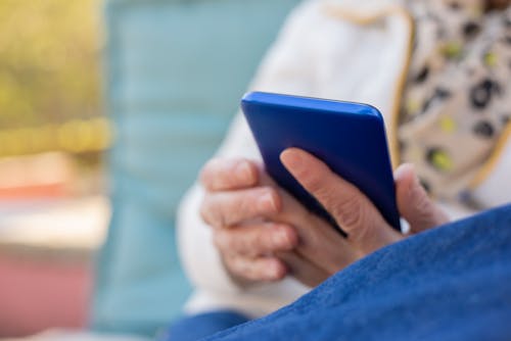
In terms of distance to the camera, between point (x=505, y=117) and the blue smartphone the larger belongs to point (x=505, y=117).
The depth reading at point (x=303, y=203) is 28.5 in.
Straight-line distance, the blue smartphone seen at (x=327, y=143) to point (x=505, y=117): 9.0 in.
